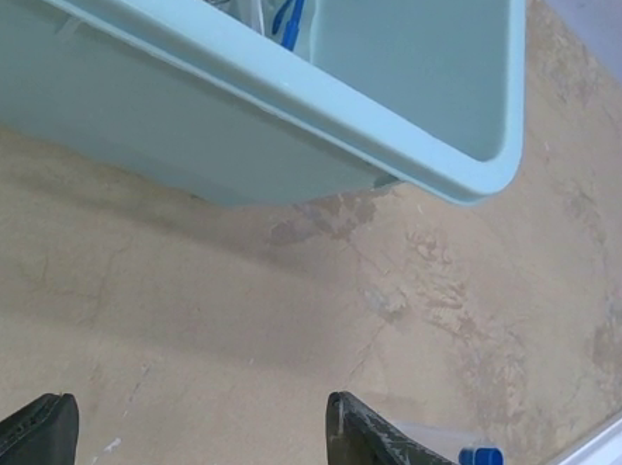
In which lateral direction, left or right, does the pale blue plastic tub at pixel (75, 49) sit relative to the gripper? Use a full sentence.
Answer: Horizontally, the pale blue plastic tub at pixel (75, 49) is offset from the gripper to the left.
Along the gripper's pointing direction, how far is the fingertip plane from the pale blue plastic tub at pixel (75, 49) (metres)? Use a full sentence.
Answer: Looking down the gripper's axis, the fingertips are behind the pale blue plastic tub at pixel (75, 49) by 0.081 m.
